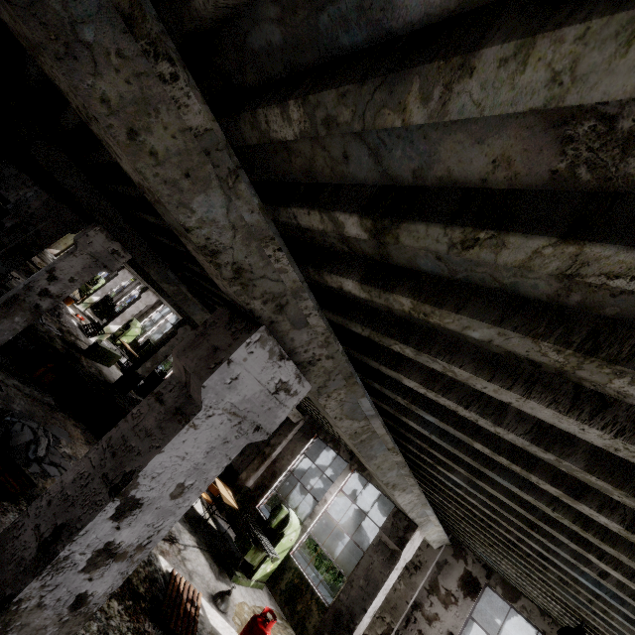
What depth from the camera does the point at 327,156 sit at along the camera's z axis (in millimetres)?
1640

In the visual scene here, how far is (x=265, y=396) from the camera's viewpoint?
2.34m

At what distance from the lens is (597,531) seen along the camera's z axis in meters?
2.35

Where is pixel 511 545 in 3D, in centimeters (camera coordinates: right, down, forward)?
(270, 317, 442)

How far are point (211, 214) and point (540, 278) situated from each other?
161cm

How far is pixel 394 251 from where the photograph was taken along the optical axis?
5.99 ft

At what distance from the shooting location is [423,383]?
2.53m

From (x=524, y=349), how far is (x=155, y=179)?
1.91 meters

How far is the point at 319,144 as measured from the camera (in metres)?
1.62

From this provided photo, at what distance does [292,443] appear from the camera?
12.1 meters

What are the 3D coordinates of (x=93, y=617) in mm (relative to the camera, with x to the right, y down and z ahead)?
(-3108, 4169, 4410)

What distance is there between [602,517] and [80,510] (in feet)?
10.6

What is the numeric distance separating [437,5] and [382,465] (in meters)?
4.48

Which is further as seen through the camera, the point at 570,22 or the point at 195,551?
the point at 195,551

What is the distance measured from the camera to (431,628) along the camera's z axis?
7477 millimetres

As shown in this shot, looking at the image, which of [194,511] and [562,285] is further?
[194,511]

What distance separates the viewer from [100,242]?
250 inches

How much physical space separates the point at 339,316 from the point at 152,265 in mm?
6088

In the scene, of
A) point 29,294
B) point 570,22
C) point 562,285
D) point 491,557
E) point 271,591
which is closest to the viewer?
point 570,22

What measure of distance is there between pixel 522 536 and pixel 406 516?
294 centimetres

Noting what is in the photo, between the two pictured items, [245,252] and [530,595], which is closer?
[245,252]

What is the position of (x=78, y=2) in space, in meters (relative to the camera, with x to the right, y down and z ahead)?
(-0.88, -1.16, 1.17)

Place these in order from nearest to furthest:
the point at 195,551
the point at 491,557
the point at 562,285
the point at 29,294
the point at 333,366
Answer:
the point at 562,285 < the point at 333,366 < the point at 29,294 < the point at 491,557 < the point at 195,551
